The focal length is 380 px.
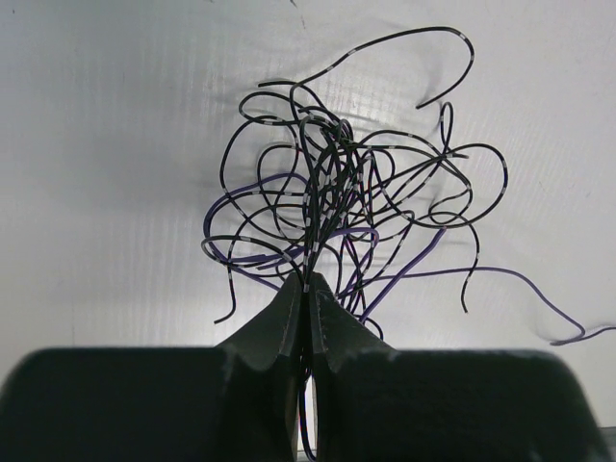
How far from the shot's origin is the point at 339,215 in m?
0.173

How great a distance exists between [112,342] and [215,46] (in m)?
0.160

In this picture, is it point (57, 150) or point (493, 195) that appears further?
point (493, 195)

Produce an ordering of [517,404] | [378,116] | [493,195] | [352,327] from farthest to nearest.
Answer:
1. [493,195]
2. [378,116]
3. [352,327]
4. [517,404]

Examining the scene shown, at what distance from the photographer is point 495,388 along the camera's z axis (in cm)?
3.0

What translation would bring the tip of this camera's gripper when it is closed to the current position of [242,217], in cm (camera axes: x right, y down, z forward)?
(-2.6, -3.1, 3.9)

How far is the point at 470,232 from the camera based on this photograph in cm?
22.3

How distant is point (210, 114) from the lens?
16.9 cm

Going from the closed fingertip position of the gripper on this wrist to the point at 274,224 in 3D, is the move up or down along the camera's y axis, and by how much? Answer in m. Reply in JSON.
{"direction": "up", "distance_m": 0.027}

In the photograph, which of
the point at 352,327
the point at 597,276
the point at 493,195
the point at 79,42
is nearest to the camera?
the point at 352,327

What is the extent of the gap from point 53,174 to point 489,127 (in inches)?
8.52

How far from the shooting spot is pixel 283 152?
0.590ft

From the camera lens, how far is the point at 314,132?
0.178 m

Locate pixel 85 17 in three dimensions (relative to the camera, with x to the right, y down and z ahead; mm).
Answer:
(-83, -89, 146)

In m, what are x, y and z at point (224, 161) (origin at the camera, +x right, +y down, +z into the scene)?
(-0.034, -0.039, 0.177)

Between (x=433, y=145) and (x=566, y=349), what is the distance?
21.6 cm

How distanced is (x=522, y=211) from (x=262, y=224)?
0.525ft

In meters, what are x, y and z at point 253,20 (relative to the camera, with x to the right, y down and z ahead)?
(-0.018, -0.095, 0.157)

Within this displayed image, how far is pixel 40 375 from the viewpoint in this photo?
0.032 meters

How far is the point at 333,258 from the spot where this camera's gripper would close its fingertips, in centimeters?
6.2

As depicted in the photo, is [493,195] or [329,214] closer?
[329,214]

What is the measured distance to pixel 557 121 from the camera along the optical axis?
20.4 cm

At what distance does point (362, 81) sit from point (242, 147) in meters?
0.065

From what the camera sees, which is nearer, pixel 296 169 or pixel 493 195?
pixel 296 169

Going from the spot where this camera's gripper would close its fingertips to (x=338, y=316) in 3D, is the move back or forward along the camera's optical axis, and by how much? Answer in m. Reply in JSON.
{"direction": "back", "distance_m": 0.052}

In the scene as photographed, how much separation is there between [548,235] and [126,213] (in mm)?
251

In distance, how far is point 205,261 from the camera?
19.7 cm
